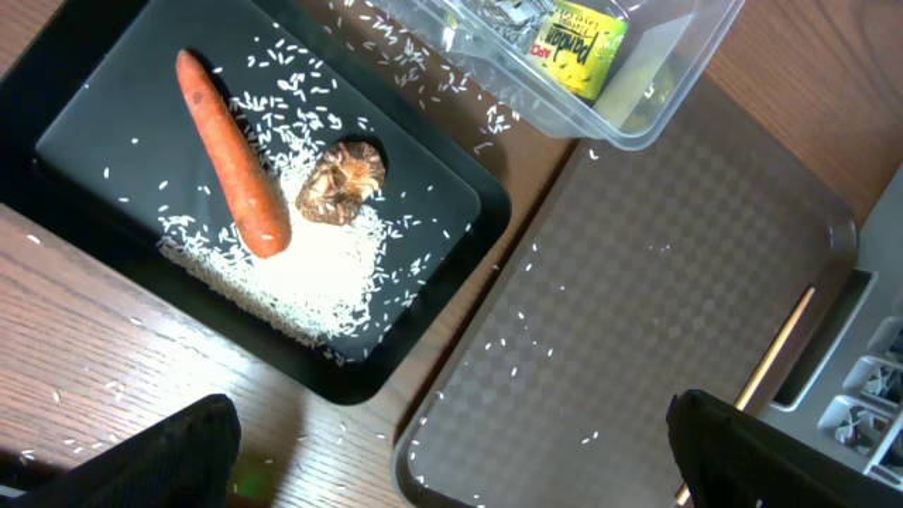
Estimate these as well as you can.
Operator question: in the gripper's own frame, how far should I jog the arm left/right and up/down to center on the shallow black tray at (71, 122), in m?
left: 0.236 / up: 0.023
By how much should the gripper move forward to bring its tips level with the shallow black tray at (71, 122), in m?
0.215
